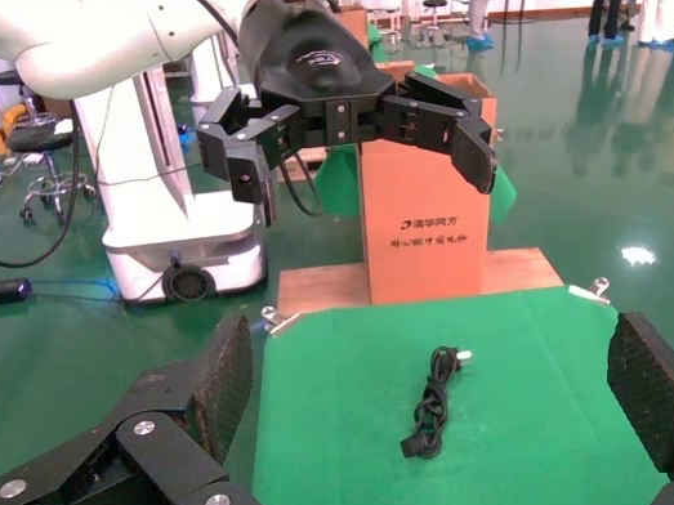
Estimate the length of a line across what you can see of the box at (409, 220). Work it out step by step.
Real size ≈ 39.2 cm
Opposite edges: (363, 223), (489, 217)
Size in the image = √((489 − 363)² + (223 − 217)²) = 126 px
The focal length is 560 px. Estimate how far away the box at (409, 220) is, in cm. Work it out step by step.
Distance = focal length × real size / size in the image = 560 × 39.2 / 126 = 174.2 cm
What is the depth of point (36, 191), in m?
2.942
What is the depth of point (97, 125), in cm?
182.9
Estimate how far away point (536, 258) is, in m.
2.194
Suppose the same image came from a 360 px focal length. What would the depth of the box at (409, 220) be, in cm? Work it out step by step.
Distance = focal length × real size / size in the image = 360 × 39.2 / 126 = 112.0 cm
